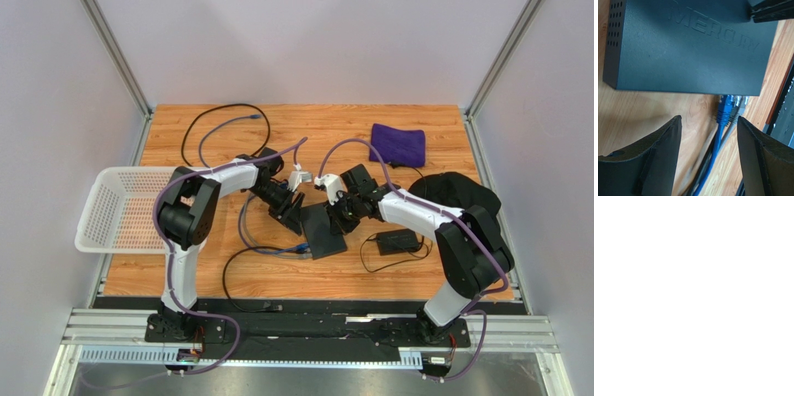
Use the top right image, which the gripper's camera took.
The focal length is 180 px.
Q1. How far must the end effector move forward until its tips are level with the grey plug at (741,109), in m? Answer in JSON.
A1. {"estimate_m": 0.043}

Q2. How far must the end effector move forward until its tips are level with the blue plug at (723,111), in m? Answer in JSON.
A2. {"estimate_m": 0.026}

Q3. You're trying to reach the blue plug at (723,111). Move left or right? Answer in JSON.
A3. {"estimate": "right"}

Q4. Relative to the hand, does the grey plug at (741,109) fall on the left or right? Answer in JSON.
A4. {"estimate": "right"}

